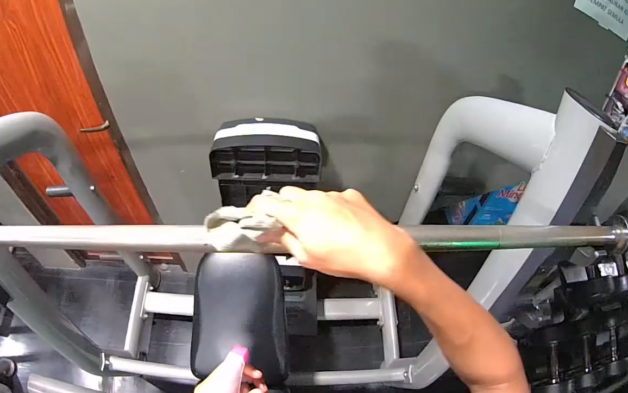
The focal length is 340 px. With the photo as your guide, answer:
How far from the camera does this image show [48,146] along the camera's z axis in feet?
2.323

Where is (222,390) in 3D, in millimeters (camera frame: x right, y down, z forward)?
(-92, 199, 293)

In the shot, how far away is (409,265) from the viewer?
270 millimetres

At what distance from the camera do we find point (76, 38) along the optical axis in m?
0.654

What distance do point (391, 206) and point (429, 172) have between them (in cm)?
26.0

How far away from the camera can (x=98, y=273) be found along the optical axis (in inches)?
60.15

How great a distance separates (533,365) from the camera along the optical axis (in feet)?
2.896

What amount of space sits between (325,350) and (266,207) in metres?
1.310

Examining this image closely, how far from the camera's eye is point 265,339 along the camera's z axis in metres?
0.751

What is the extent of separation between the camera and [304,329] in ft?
3.811

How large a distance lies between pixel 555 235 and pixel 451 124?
0.454 m

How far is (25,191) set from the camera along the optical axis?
3.535ft

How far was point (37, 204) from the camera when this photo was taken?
115.4 centimetres

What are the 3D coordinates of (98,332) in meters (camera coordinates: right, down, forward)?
(-1.050, 0.652, 1.285)

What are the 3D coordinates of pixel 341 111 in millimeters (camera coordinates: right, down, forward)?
(80, -238, 916)
